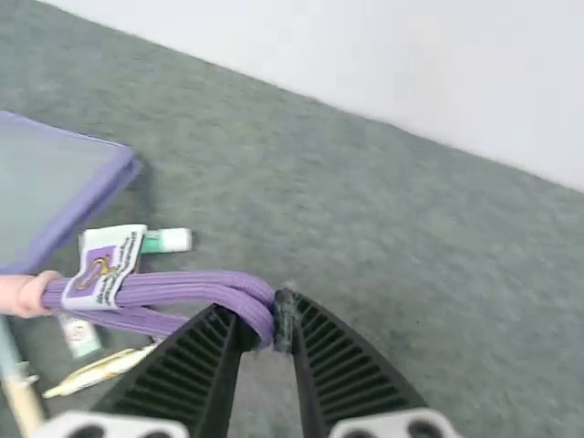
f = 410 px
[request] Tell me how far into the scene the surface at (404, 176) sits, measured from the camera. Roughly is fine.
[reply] About 48 cm
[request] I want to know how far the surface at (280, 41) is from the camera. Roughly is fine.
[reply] About 46 cm
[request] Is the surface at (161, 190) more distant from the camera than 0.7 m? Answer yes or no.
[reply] No
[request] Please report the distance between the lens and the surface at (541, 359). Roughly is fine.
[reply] About 39 cm
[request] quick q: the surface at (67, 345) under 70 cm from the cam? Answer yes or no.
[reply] Yes
